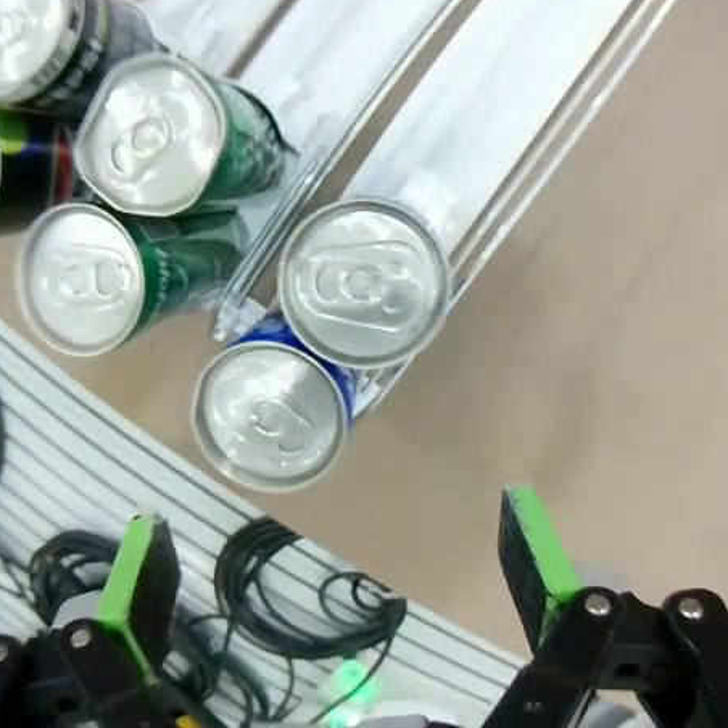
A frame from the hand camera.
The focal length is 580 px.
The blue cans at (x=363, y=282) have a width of 50 mm.
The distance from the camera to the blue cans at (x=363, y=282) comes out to 165 mm.
